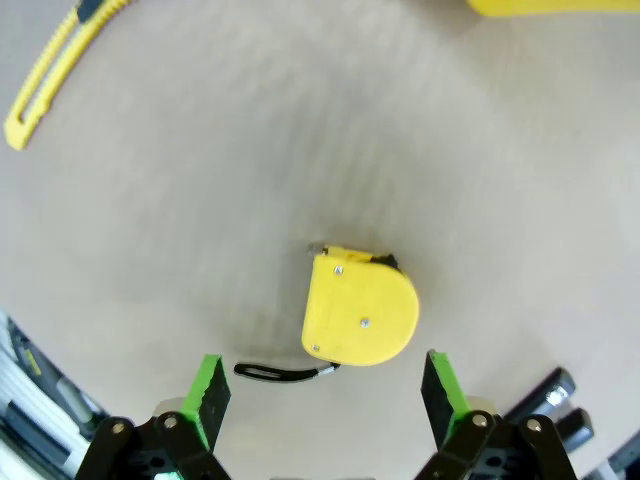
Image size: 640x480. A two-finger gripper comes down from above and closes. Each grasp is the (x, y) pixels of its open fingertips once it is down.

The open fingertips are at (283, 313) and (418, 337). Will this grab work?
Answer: Yes

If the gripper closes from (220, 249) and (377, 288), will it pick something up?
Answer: No

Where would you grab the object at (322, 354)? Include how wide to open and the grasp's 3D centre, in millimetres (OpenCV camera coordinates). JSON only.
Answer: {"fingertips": [[286, 292], [427, 311]], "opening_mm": 78, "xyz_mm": [21, 29, 192]}

